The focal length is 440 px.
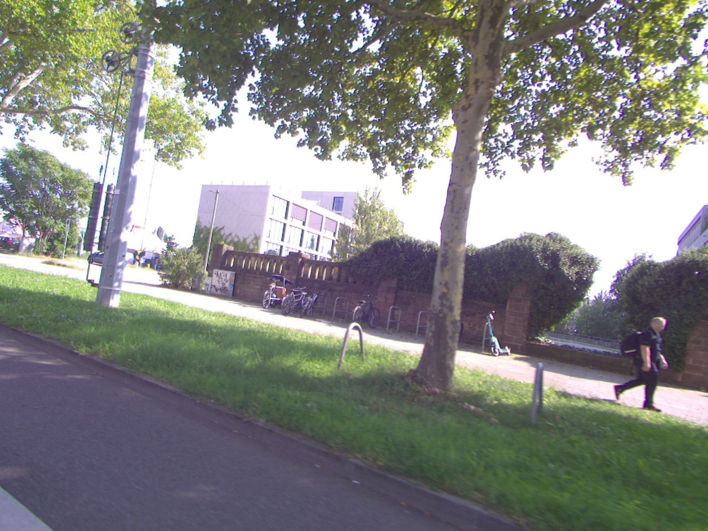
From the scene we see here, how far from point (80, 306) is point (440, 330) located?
7.17 m

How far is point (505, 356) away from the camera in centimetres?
1255

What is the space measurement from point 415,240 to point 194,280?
11.7 m

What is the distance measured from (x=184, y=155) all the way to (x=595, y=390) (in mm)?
21768

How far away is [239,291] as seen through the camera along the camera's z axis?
20414 mm

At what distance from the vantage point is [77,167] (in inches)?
1578

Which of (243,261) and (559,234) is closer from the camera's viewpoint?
(559,234)

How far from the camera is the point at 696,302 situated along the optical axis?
11958 millimetres

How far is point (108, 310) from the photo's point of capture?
914cm

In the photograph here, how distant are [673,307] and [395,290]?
27.5ft

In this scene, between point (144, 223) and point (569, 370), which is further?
point (144, 223)

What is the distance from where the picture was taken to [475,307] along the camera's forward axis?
15.0 meters

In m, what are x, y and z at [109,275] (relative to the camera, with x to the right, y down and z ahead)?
(-5.91, 0.23, 10.39)

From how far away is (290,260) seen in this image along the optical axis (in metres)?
19.1

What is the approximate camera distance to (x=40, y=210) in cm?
3887

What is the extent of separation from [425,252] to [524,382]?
27.1 ft

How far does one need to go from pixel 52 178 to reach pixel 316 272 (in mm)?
31203

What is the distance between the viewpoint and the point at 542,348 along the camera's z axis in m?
13.7

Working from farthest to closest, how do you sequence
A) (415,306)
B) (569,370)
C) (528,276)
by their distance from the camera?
(415,306) > (528,276) > (569,370)

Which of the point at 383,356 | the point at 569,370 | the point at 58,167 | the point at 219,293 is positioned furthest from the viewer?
the point at 58,167

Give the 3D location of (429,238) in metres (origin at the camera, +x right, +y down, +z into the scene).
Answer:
(2.90, -0.98, 16.85)

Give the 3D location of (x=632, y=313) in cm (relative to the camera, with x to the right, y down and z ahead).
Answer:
(885, 147, 1408)
